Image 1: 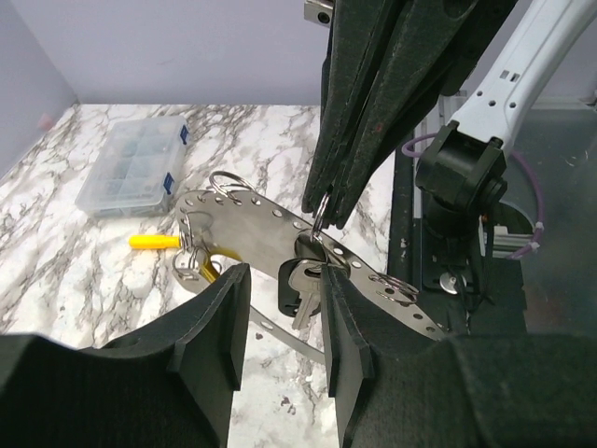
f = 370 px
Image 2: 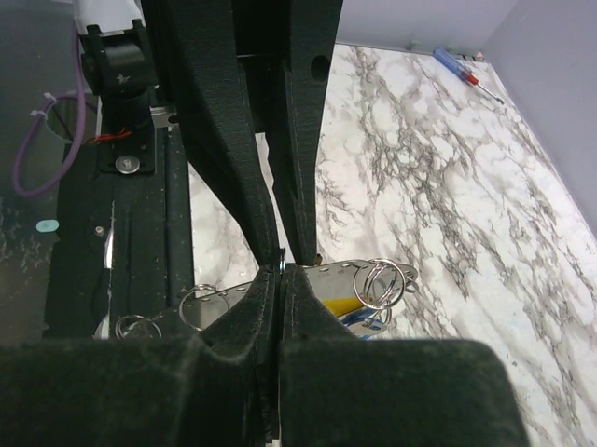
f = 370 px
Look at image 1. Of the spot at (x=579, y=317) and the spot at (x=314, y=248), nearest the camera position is the spot at (x=314, y=248).
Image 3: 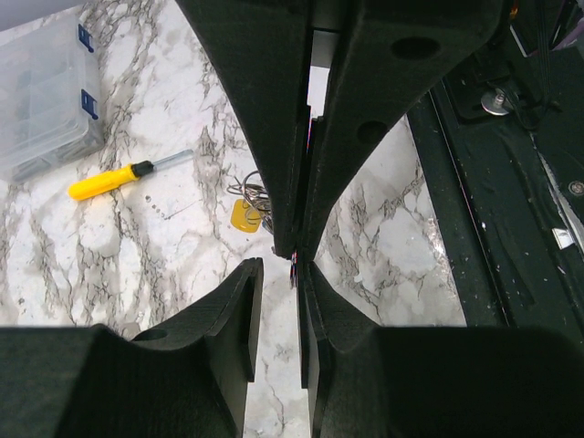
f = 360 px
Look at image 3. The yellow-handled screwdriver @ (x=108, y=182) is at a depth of 37.8 centimetres.
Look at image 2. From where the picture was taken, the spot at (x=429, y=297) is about 51.6 centimetres away.
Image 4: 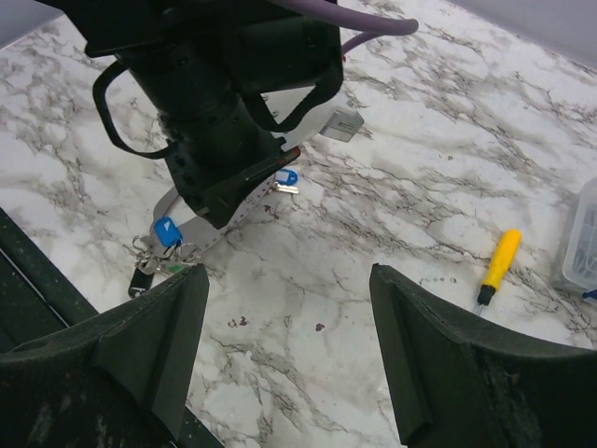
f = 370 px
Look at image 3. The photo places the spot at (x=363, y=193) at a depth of 32.1 centimetres.
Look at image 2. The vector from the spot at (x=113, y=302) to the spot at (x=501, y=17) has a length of 98.0 centimetres.
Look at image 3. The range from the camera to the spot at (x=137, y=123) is 42.1 centimetres.
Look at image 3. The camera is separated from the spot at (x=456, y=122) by 32.6 centimetres.
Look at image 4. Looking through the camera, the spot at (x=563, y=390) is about 4.4 centimetres away.
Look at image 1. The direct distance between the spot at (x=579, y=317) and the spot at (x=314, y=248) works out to 39.4 centimetres.
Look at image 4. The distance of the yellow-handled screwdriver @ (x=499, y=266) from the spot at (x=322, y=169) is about 23.1 centimetres.
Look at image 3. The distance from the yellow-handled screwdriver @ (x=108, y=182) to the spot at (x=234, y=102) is 34.6 centimetres.
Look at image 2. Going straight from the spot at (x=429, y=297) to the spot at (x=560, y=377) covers 21.7 centimetres.
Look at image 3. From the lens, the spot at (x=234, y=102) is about 8.6 centimetres away.
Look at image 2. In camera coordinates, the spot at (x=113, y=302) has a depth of 40.8 centimetres.
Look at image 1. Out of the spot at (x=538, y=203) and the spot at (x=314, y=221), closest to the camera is the spot at (x=314, y=221).
